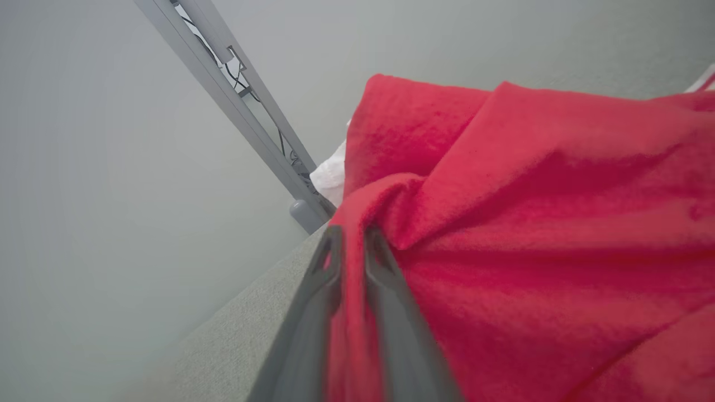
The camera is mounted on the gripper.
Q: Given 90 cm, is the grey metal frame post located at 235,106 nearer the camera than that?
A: Yes
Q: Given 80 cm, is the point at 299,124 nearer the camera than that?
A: Yes
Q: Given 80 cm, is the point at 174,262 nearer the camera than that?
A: Yes
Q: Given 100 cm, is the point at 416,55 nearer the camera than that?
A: Yes
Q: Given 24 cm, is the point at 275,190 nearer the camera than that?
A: No
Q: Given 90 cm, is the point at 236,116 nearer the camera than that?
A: Yes
